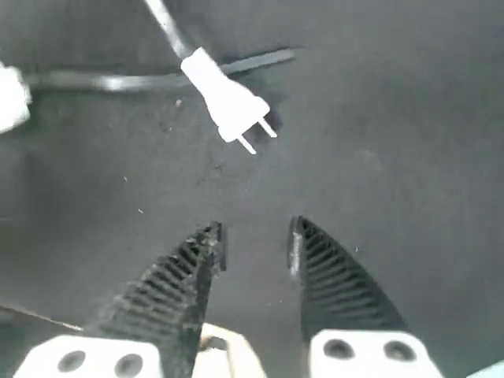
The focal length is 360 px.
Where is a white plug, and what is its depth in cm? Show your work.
Position in the image: (14, 94)
Edges: (15, 68), (15, 126)
Size in pixels = 126 - 68 = 58 px
True size ~ 2.9 cm
Distance = focal length * true size / size in pixels = 360 * 2.9 / 58 = 18.0 cm
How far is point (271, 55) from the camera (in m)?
0.161
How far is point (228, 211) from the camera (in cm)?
20.4
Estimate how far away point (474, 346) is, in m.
0.253
